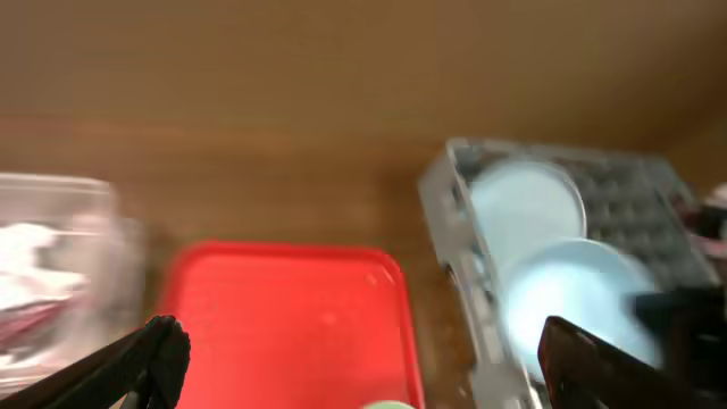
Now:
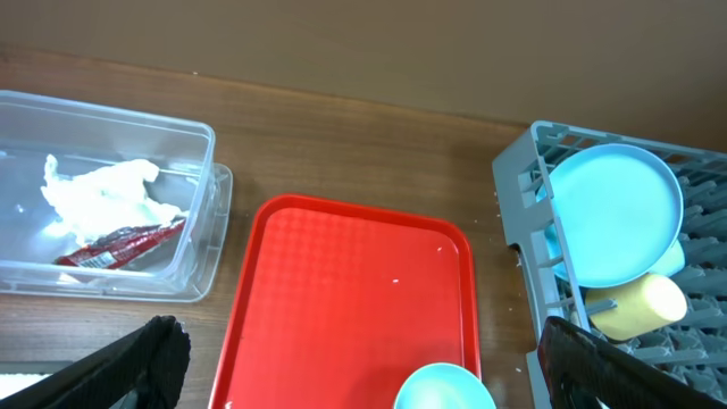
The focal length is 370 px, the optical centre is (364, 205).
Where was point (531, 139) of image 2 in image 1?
[449, 160]
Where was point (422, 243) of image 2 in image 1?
[354, 276]
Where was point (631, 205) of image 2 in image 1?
[543, 216]
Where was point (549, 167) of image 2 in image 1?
[470, 185]
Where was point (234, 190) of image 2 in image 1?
[149, 244]
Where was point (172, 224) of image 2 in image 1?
[70, 294]
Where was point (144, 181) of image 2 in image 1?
[33, 247]
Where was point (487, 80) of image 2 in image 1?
[403, 105]
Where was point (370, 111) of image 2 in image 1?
[291, 145]
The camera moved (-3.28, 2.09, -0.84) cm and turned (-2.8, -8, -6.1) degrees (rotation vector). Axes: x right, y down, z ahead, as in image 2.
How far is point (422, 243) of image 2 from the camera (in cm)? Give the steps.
Match in image 1: (354, 276)
Lens distortion: small
With the camera's turn undone = (354, 276) rotated by (2.8, 8, 6.1) degrees = (399, 259)
Parallax in x = 399 - 422 = -23 px
Pixels from centre = 399 - 364 = 35 px
Depth = (focal length * move right - pixels from centre * move ahead) / parallax = (370 * (-3.28) - 35 * (-0.84)) / (-23) = (-1213.6 - (-29.4)) / (-23) = -1184.2 / (-23) = 51.5 cm
